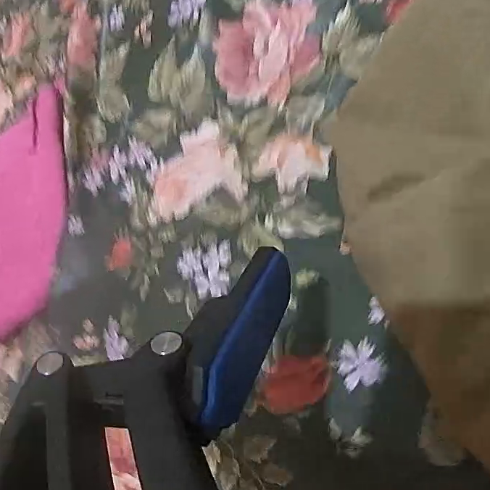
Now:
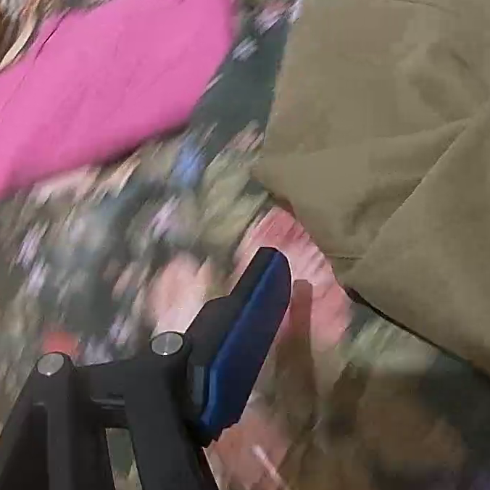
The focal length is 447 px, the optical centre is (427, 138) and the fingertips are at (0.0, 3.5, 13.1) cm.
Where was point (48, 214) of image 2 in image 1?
out of view
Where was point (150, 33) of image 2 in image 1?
[11, 197]
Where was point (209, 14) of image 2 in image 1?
[50, 173]
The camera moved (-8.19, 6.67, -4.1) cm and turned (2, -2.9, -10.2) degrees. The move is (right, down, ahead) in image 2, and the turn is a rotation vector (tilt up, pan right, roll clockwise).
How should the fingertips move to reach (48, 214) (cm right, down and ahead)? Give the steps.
Same point in image 1: out of view, so can't triangulate
Depth ≈ 17.0 cm
Right of the camera ≈ -20.2 cm
Down from the camera ≈ 4.0 cm
Offset = (right, down, depth) − fingertips = (-20.2, 4.0, 17.0) − (0.0, 3.5, 13.1) = (-20.2, 0.5, 3.9) cm
Between the fingers? no
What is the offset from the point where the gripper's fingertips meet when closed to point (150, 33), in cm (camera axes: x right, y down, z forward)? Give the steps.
Same point in image 1: (11, 197)
Lens distortion: too large to triangulate
Depth ≈ 24.6 cm
Right of the camera ≈ -18.2 cm
Down from the camera ≈ -6.8 cm
Offset = (right, down, depth) − fingertips = (-18.2, -6.8, 24.6) − (0.0, 3.5, 13.1) = (-18.2, -10.3, 11.5) cm
Between the fingers? no
